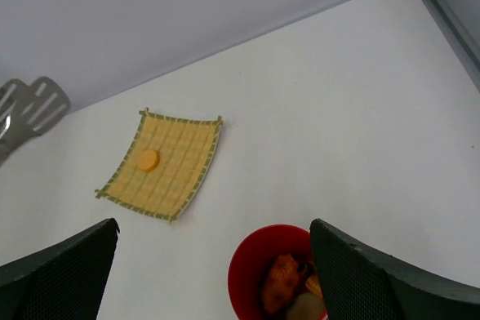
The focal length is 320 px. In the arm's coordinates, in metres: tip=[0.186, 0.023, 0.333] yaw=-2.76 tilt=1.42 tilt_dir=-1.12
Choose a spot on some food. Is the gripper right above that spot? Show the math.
Food: pixel (282, 276)
Going straight down, the gripper lands at: (313, 308)
Offset right in the picture ≈ -0.029 m
Offset up in the picture ≈ 0.038 m
Picture right, in the arm's axes = (cos(yaw), sin(yaw)) = (cos(-2.76), sin(-2.76)) = (-0.928, -0.372)
Picture up, in the arm's axes = (-sin(yaw), cos(yaw)) = (0.372, -0.928)
Move = offset right * picture right + offset up * picture up = -0.029 * (-0.928, -0.372) + 0.038 * (0.372, -0.928) = (0.041, -0.024) m
Target = tip + move = (0.186, 0.023) + (0.041, -0.024) = (0.227, -0.001) m
Length of the move = sqrt(0.041^2 + (-0.024)^2) = 0.048 m
Lined up (within 0.02 m)? 0.048 >= 0.02, so no
